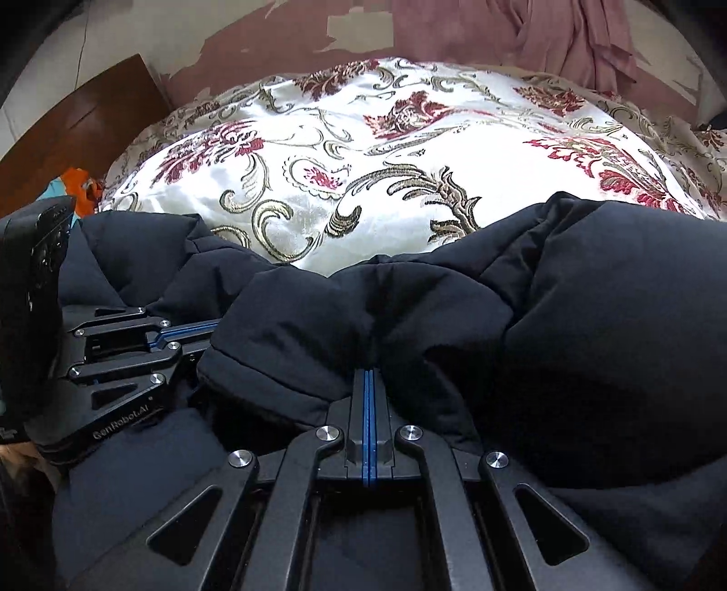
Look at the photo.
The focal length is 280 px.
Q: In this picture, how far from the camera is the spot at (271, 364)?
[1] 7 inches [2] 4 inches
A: 2
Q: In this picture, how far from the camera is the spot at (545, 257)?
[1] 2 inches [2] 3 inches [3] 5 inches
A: 2
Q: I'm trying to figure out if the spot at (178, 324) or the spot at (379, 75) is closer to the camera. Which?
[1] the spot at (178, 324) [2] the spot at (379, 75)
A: 1
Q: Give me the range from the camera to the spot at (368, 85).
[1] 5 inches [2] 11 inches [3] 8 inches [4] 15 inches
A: 4
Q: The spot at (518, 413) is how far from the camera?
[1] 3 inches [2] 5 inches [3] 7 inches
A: 1
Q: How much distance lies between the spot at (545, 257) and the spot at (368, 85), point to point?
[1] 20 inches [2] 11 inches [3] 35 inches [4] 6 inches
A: 1
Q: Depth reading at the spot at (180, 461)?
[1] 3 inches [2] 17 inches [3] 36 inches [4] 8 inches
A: 1
